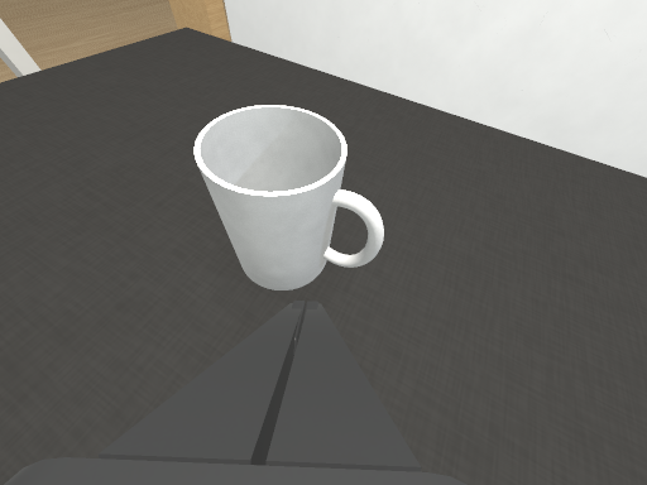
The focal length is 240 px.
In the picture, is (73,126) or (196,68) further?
(196,68)

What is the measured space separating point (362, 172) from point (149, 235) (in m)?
0.237

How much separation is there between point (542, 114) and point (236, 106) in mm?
556

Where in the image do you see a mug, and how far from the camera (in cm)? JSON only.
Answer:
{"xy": [282, 219], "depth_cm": 12.3}

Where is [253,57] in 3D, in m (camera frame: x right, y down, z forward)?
(-0.136, -0.360, 0.460)

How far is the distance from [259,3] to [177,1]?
1331 millimetres

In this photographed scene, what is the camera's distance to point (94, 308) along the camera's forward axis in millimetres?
180

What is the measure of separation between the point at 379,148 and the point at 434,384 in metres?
0.280

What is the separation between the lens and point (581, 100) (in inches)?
16.23

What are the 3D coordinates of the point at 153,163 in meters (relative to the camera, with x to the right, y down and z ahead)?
(-0.197, -0.091, 0.273)

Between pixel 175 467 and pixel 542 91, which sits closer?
pixel 175 467

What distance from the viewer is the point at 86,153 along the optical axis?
0.898 feet

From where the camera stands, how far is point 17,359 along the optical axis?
15.8 cm

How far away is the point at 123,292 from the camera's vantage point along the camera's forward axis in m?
0.189

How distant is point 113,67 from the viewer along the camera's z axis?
0.392m

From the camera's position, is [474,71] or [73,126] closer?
[73,126]

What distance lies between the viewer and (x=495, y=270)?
229mm

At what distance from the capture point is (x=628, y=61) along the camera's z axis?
36.0 cm
